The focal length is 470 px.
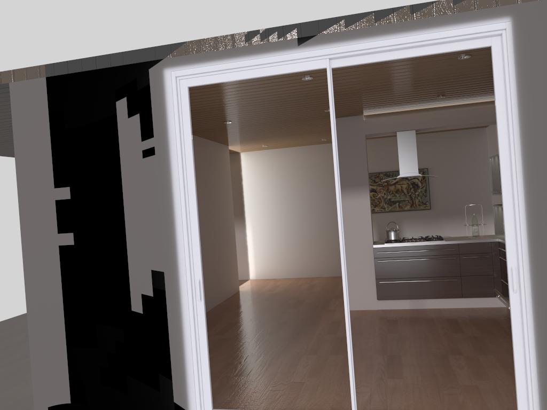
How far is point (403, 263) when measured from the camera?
6.39 meters

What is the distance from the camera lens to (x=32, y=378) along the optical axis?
3804 millimetres

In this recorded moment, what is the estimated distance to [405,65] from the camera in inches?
164

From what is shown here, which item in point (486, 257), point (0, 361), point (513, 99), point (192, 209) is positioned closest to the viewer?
point (513, 99)

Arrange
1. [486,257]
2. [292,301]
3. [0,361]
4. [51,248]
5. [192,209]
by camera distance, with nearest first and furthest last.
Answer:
[192,209] → [51,248] → [0,361] → [486,257] → [292,301]

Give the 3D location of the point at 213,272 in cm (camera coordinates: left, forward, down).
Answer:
(96, 761, 109)

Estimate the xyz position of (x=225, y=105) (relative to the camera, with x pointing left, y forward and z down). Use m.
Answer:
(0.53, 5.25, -1.10)

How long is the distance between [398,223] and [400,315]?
11.3ft

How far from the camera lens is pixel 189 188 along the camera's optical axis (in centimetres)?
349

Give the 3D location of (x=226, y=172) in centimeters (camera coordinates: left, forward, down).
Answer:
(85, 859, -59)

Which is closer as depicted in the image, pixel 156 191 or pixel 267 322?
pixel 156 191

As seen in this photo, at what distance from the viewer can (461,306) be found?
6303 mm

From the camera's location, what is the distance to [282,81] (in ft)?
14.5

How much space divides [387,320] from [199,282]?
3.28 meters

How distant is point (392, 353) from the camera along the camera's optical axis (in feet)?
15.5

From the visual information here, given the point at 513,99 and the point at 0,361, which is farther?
the point at 0,361

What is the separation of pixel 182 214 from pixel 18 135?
1.54m

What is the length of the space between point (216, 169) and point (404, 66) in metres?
4.45

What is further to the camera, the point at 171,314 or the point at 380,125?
the point at 380,125

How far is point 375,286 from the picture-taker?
258 inches

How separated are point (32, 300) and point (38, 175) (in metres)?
1.00

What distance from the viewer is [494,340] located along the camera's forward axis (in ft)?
16.0

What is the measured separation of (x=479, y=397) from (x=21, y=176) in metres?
3.96
